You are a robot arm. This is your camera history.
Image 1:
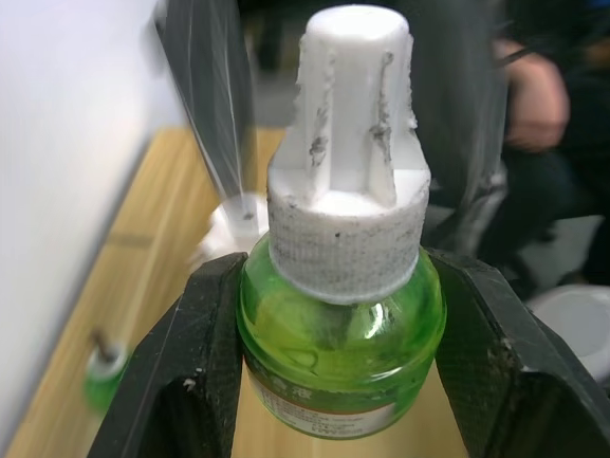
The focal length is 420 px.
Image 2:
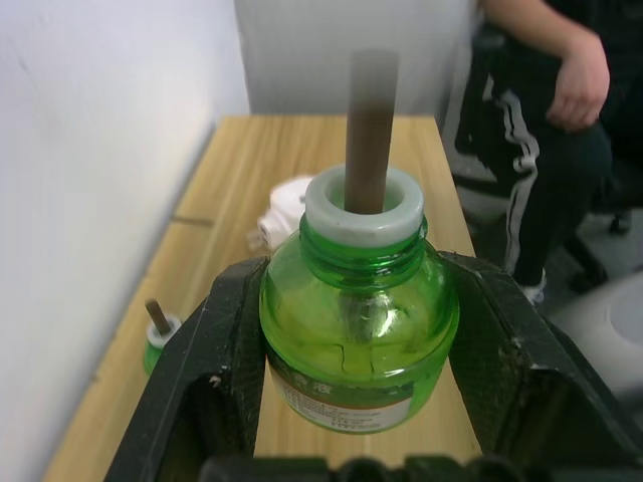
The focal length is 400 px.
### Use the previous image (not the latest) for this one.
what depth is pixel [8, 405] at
Roughly 10.8 inches.

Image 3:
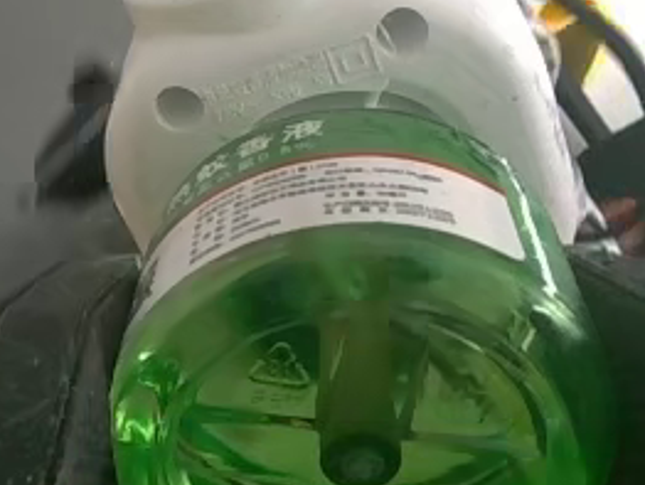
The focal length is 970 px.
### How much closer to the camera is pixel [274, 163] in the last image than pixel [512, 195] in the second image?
31.0 inches.

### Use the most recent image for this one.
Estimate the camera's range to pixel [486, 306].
Roughly 2.9 inches.

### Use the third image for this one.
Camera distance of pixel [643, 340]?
Roughly 3.1 inches.

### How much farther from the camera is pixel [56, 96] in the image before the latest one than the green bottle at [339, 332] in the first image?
7.7 inches.

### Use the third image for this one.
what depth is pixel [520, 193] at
Roughly 3.6 inches.

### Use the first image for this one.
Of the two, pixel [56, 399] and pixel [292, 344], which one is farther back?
Pixel [56, 399].

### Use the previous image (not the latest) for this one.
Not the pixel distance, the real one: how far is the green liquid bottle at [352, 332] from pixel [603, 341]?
Roughly 13.4 inches.

